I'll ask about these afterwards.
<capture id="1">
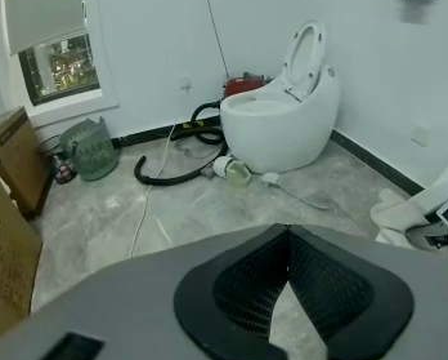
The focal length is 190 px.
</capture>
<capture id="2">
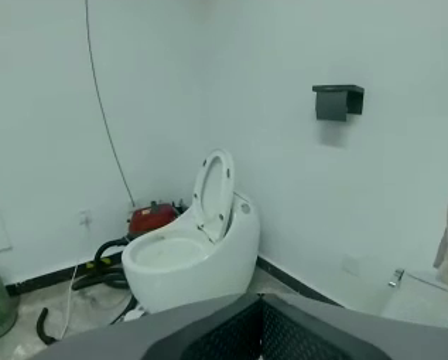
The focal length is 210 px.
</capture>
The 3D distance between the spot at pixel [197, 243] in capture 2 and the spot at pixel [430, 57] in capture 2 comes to 129.0 centimetres.
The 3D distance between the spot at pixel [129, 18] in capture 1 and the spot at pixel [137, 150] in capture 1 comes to 97.0 centimetres.
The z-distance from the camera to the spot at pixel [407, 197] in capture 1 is 78.1 centimetres.
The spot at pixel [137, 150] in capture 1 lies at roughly 157.2 centimetres from the camera.
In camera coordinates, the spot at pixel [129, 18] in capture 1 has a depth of 106.0 centimetres.
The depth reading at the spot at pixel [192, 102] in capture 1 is 154.9 centimetres.
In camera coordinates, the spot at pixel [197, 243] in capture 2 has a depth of 110.9 centimetres.
